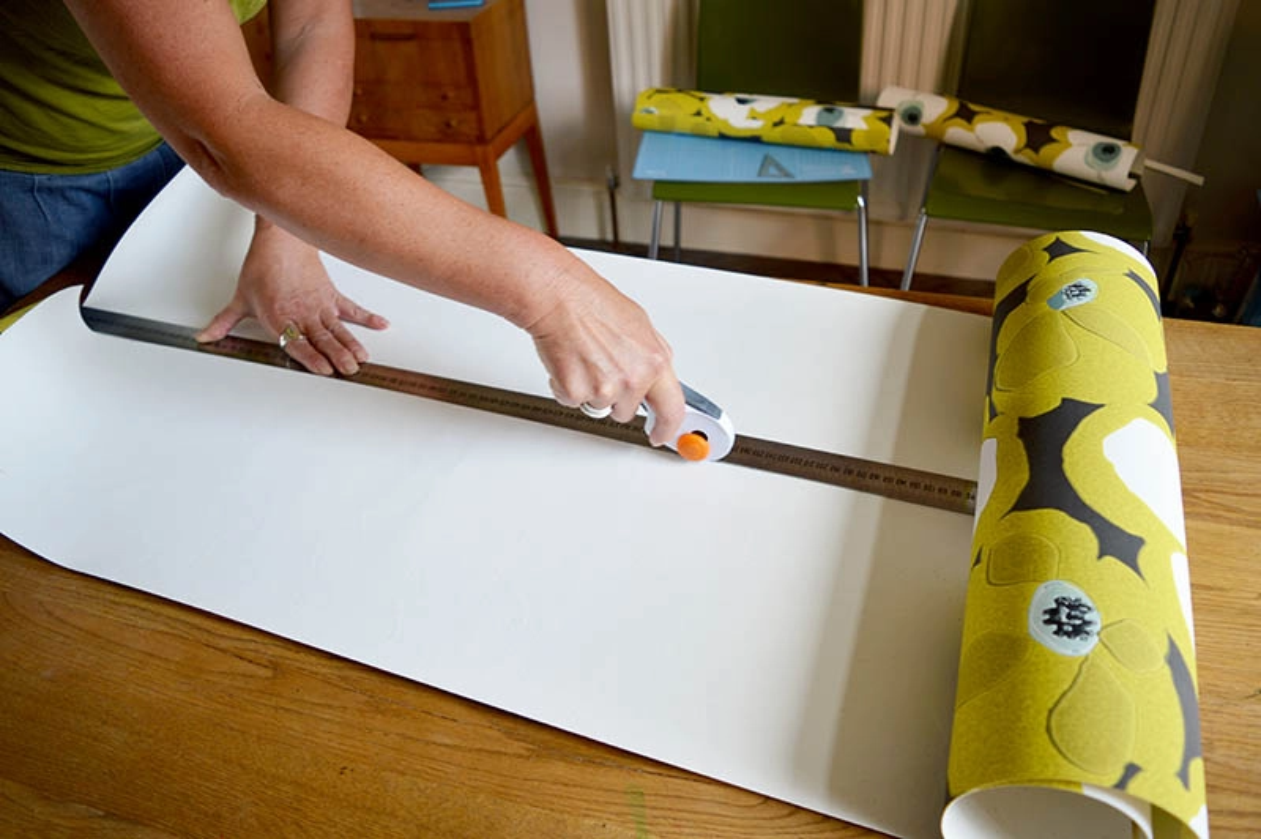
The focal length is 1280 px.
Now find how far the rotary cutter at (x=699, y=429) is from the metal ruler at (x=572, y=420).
~0.14 metres.
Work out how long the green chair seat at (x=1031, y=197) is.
~0.36 metres.
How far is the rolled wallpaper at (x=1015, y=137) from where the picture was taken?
~2.09 metres.
